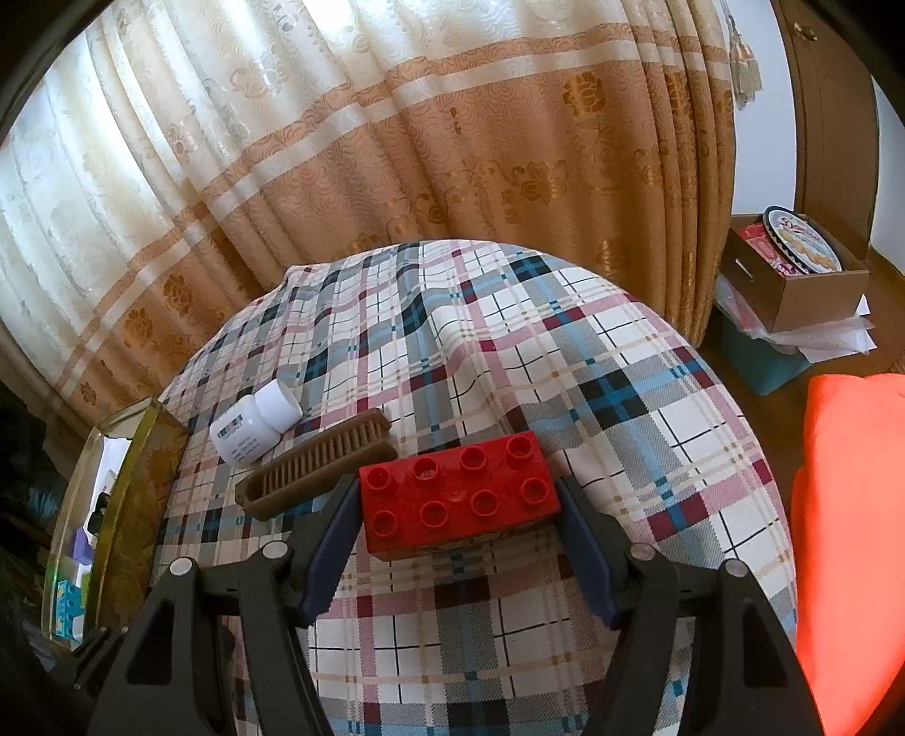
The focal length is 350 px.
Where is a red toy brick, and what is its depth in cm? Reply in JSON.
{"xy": [457, 496], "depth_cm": 10.4}
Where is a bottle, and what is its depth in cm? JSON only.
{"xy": [249, 428], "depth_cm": 17.1}
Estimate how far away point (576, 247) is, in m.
0.581
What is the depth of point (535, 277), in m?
0.194
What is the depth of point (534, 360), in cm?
15.5
